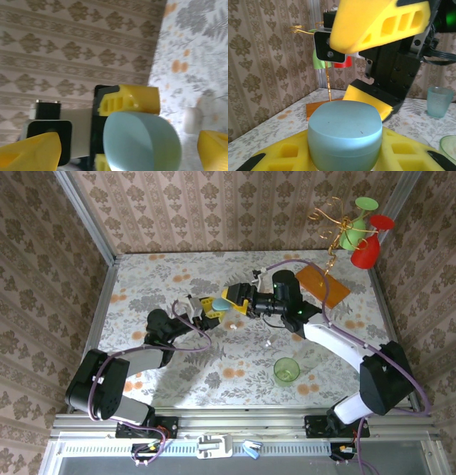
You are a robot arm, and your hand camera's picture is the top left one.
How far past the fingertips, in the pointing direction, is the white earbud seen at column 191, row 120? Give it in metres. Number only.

0.238

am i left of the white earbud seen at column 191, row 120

Yep

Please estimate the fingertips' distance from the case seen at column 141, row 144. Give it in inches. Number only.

0.3

